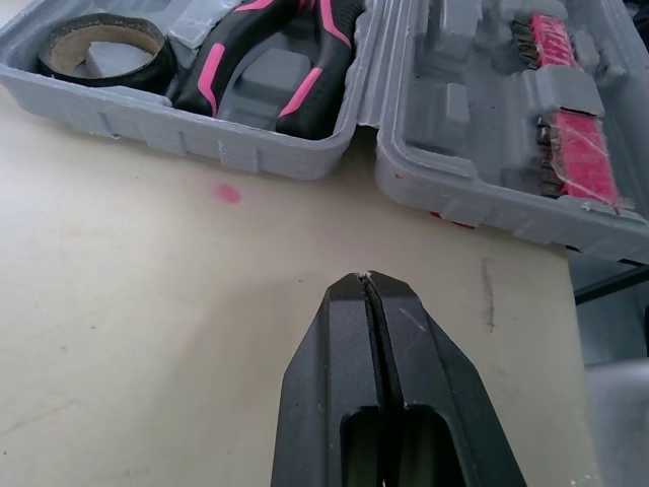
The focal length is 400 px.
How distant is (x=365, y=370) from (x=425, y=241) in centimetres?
7.3

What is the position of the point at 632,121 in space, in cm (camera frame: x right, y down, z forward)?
(12.4, -5.0, 16.4)

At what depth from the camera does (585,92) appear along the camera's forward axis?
14.9cm

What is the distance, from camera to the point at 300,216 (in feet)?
0.41

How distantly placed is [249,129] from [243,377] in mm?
66

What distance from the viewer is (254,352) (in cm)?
10.1

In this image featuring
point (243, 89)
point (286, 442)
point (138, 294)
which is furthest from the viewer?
point (243, 89)

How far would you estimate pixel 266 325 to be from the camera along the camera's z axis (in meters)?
0.10

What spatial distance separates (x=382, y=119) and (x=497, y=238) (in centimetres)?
5.5

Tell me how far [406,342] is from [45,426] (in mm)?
82

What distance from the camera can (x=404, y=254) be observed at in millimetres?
123

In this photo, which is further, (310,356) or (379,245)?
(379,245)

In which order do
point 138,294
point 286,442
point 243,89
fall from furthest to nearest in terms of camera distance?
point 243,89 → point 138,294 → point 286,442

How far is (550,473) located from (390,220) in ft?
0.26

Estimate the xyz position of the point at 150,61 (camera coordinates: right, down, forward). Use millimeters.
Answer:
(-56, -57, 124)

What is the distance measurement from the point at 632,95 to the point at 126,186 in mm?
201

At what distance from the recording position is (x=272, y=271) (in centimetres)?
11.3

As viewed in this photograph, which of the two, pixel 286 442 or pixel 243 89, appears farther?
pixel 243 89

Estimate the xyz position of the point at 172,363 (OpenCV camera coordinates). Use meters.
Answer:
(-0.039, 0.029, 0.098)

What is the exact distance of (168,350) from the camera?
0.10 meters

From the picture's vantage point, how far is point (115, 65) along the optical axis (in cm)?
12.4

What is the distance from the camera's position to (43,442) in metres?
0.09
